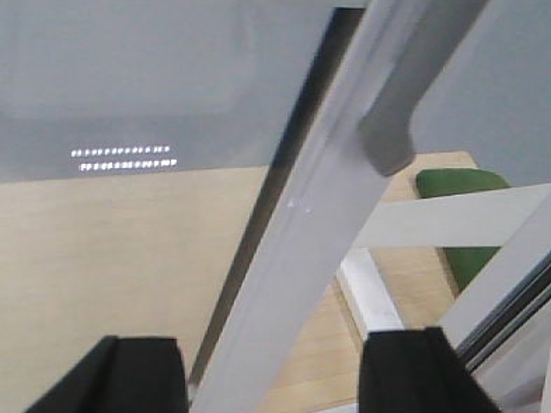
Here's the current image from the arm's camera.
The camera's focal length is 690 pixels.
distance between the surface at 100,352 and the surface at 438,32:
260 mm
distance between the surface at 3,27 and the surface at 80,401:
245 mm
distance between the surface at 0,172 and the surface at 180,16:
130 mm
camera-to-surface at 3,27 distance:
297 mm
the surface at 243,6 z-depth:
324 mm
